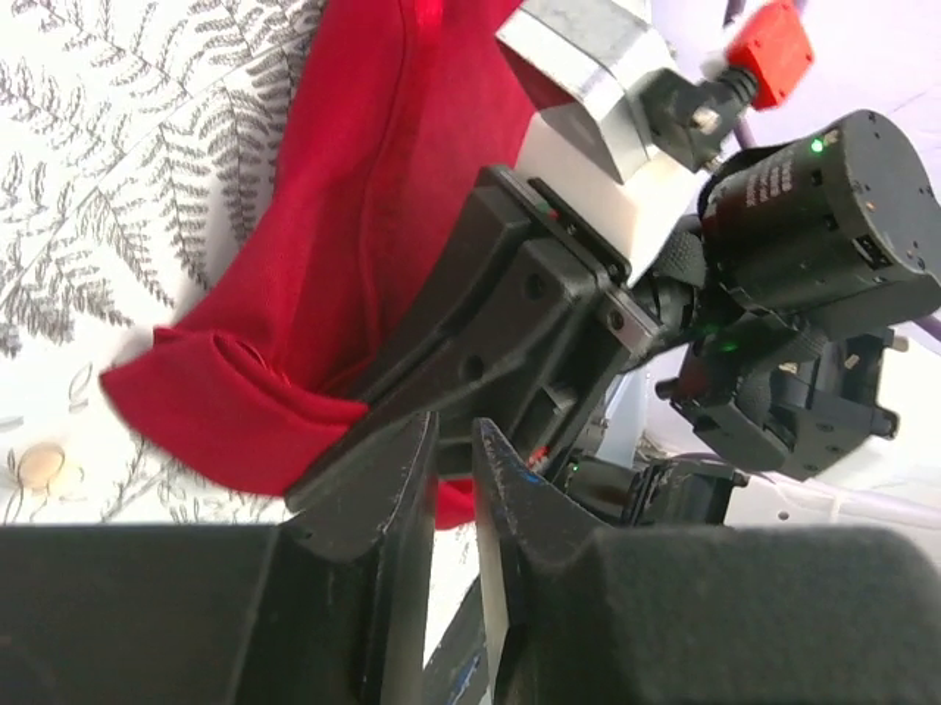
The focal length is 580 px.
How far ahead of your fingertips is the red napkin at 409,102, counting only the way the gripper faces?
Approx. 12 centimeters.

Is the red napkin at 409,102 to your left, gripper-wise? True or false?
True.

